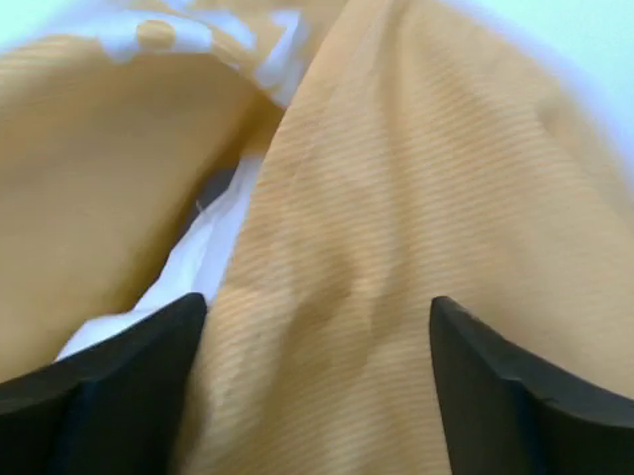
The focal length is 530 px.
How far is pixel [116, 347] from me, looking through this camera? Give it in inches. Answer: Maybe 4.0 in.
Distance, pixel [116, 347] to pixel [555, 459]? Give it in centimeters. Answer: Best guess: 7.9 cm.
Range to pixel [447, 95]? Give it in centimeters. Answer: I'd say 15.9 cm.
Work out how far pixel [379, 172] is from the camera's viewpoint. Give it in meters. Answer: Roughly 0.154 m from the viewpoint.
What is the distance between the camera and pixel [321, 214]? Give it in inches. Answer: Depth: 5.8 in.
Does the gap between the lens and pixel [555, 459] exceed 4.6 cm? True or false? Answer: True.
